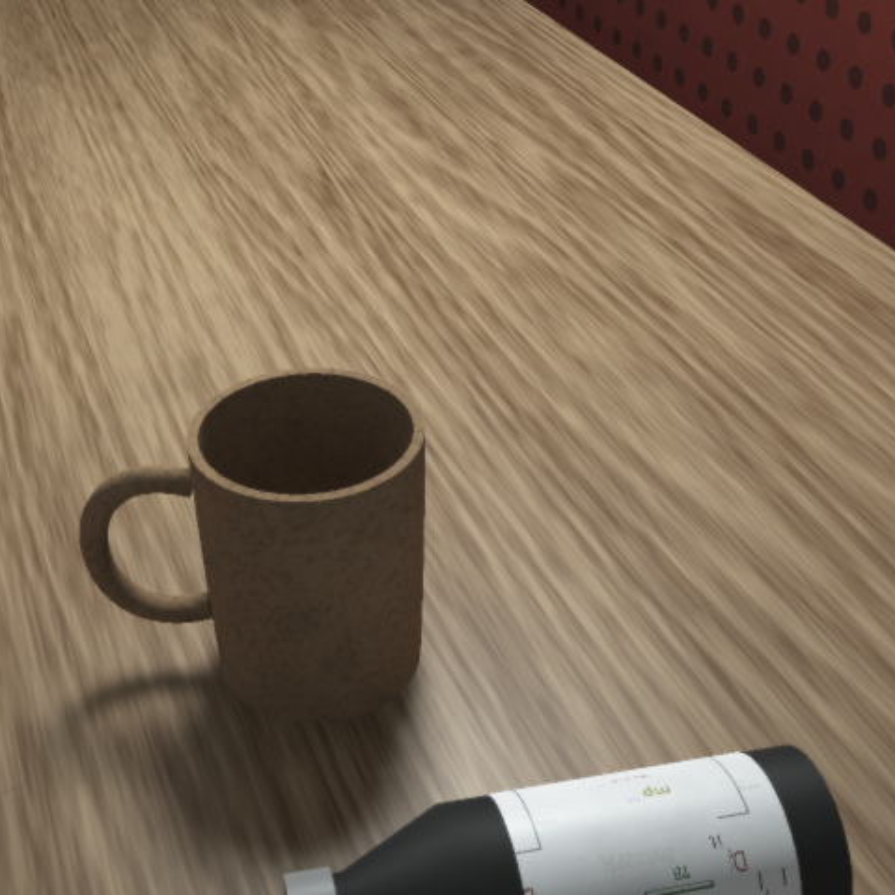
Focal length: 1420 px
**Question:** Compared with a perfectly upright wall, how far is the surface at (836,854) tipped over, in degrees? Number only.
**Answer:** 41

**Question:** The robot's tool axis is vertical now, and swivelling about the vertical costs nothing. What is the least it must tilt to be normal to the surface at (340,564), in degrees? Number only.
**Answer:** 89

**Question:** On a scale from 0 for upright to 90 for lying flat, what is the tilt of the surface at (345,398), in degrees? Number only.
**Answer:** 0

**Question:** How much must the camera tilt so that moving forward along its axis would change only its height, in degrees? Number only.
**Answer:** 55

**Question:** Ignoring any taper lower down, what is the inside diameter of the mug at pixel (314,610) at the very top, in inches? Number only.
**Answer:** 2.8

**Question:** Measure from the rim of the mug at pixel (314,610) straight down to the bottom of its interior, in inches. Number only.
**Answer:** 3.6

